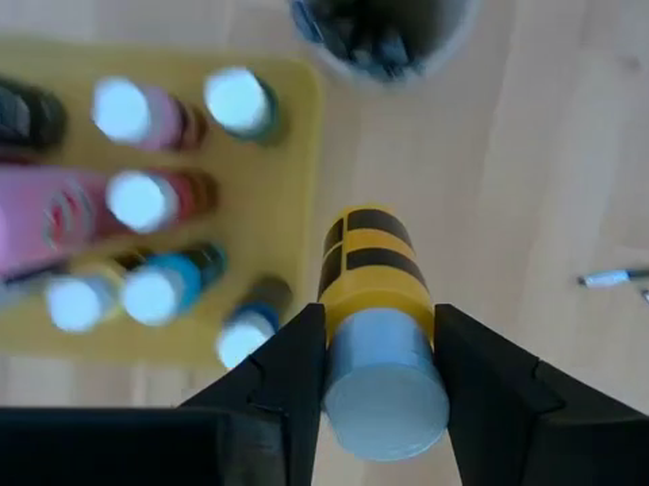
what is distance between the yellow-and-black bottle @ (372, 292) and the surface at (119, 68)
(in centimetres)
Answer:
~28 centimetres
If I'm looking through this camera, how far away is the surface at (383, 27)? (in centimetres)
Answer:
~22 centimetres
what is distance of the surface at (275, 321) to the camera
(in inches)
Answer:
~10 inches
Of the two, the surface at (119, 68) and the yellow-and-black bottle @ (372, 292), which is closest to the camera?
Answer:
the yellow-and-black bottle @ (372, 292)
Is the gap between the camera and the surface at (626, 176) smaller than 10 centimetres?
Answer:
nope
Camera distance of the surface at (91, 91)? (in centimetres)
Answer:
~31 centimetres
